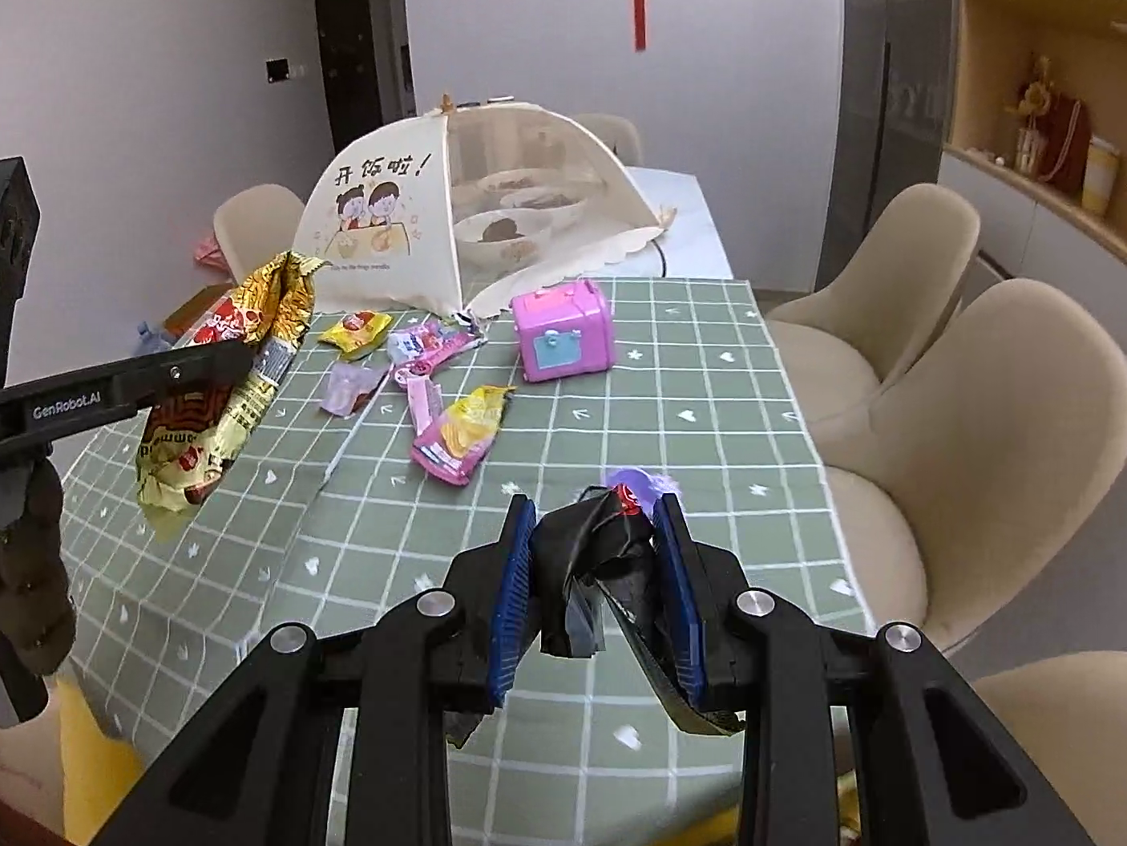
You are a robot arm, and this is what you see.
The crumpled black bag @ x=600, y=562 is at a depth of 10.0 cm.
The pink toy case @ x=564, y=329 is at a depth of 45.6 cm.
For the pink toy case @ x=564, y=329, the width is 8.8 cm.
